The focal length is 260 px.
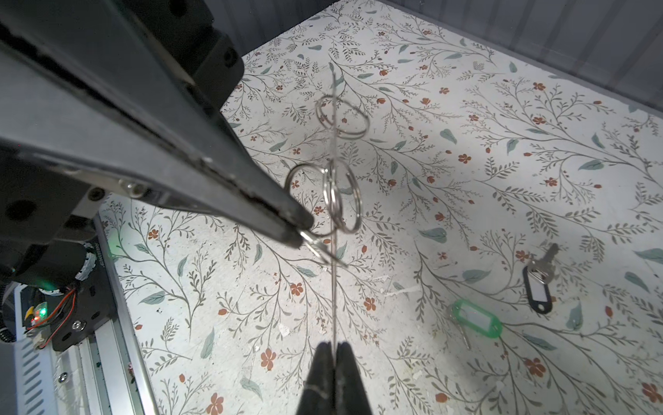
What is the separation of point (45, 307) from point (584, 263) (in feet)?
2.141

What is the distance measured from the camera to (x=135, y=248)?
1.250ft

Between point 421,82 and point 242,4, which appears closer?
point 421,82

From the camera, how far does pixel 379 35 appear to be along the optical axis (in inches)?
22.01

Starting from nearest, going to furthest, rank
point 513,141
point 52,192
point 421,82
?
point 52,192
point 513,141
point 421,82

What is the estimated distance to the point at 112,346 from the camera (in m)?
0.318

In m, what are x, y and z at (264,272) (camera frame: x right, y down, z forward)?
(-0.085, 0.077, 0.334)

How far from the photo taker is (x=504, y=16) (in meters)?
0.484

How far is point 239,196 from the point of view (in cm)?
6.2

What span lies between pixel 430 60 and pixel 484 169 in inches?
9.88

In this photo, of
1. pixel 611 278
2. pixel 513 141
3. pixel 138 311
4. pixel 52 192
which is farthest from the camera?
pixel 513 141

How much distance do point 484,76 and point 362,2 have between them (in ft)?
1.225

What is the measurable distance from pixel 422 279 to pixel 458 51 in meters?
0.429

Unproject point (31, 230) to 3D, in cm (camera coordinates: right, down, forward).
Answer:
(-10.0, 0.7, 8.9)

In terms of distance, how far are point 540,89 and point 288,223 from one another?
529 mm

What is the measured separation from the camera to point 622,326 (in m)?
0.253

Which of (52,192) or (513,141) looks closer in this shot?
(52,192)

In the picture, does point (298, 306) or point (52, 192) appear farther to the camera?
point (298, 306)

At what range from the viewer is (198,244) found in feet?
1.209

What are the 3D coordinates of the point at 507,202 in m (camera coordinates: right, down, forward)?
(0.225, -0.006, 0.333)

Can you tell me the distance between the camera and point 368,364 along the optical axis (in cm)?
26.9

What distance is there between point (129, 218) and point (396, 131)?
43.5cm

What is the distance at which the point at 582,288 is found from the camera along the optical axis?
0.898 ft
